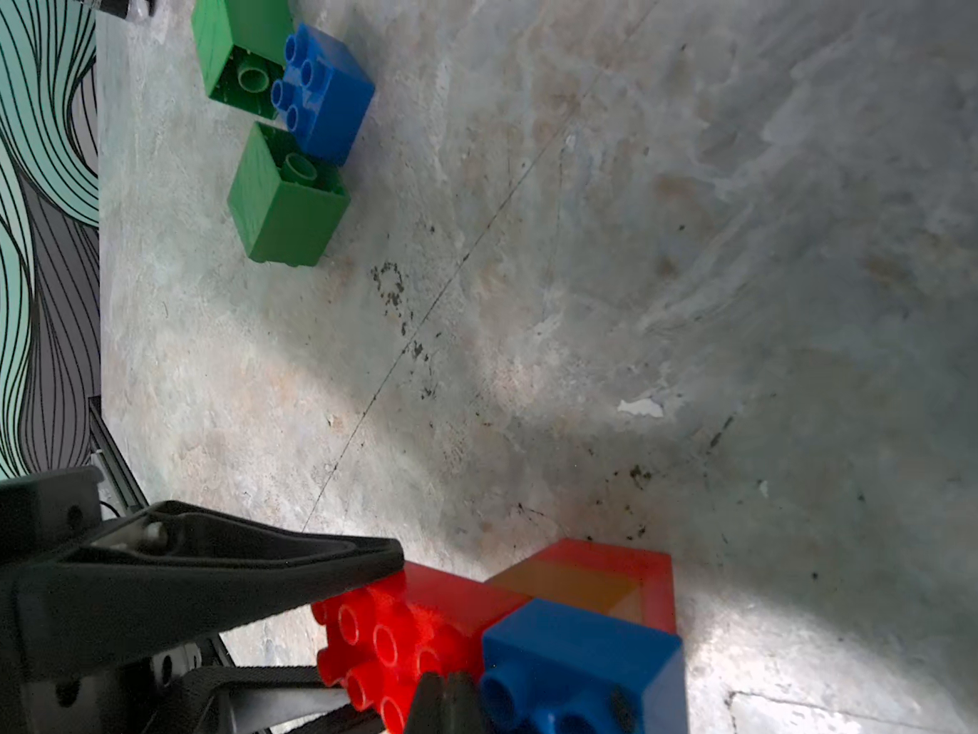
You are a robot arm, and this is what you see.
### Where does the small white scrap near <644, 408> sit laterally compared with the fingertips?
From here, 5.4 cm right.

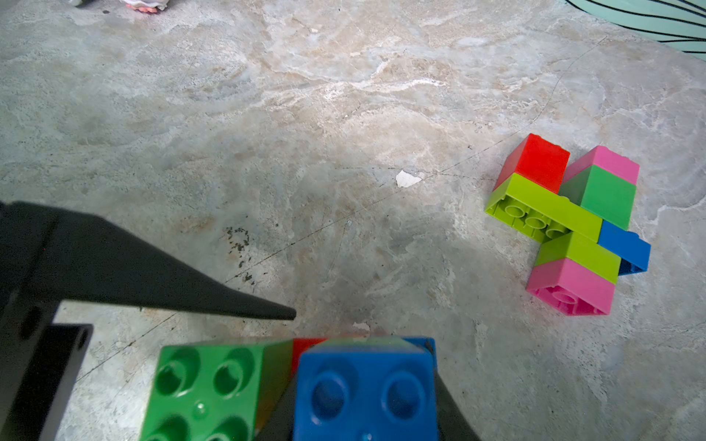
### Where does the blue brick near <619, 241> sit laterally compared with the fingertips?
From here, 17.7 cm right.

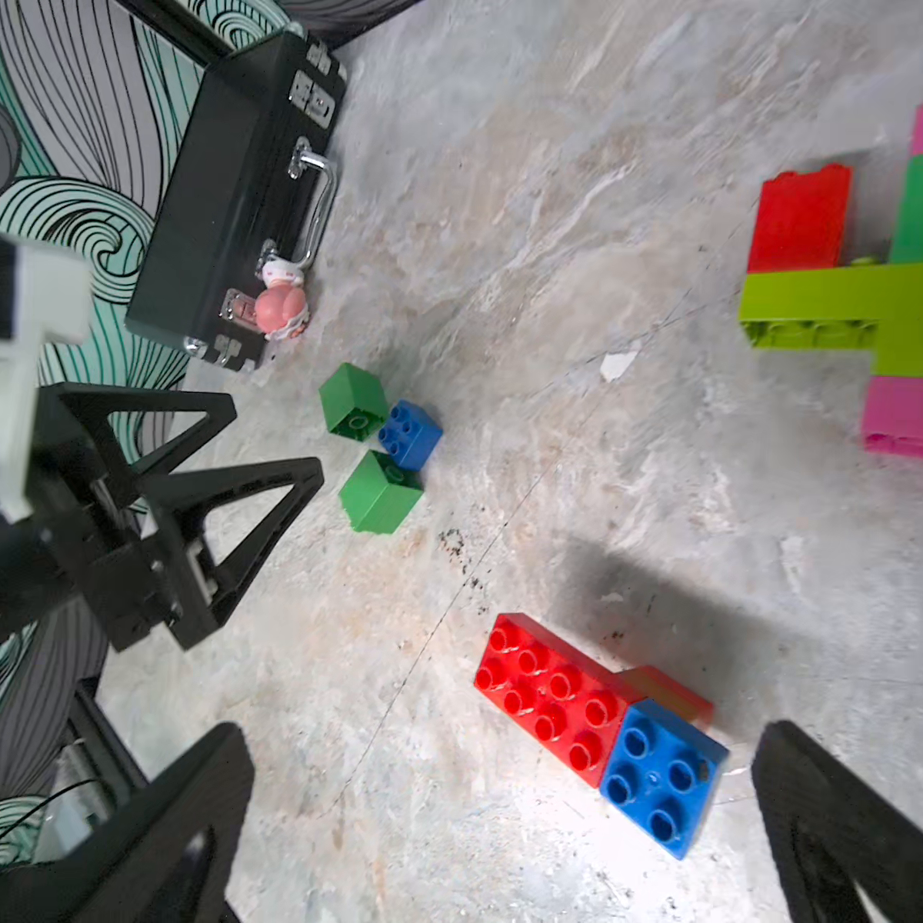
### Where does the small blue brick near <411, 434> sit laterally compared with the fingertips?
From here, 5.2 cm left.

